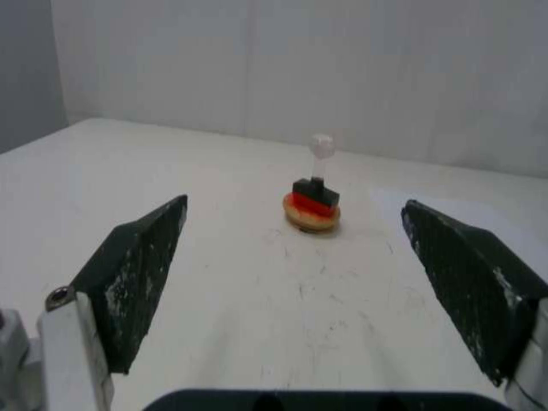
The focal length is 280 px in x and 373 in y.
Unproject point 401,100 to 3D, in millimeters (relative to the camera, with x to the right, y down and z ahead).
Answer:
(297, -186, 651)

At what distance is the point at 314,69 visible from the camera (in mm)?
640

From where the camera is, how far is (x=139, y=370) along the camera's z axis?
8.06 inches

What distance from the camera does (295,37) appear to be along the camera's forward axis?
62.2 centimetres

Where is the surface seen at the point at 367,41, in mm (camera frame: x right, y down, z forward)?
(208, -273, 615)

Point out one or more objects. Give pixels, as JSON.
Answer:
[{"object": "stamp", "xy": [318, 180]}]

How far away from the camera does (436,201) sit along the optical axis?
52.9 centimetres

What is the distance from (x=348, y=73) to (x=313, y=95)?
0.087 m

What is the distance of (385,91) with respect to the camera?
64.6 cm

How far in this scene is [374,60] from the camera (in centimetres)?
62.7

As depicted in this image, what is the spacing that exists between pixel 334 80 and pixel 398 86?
5.83 inches

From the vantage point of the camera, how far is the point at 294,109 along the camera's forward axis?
0.673 metres

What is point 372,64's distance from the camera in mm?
630
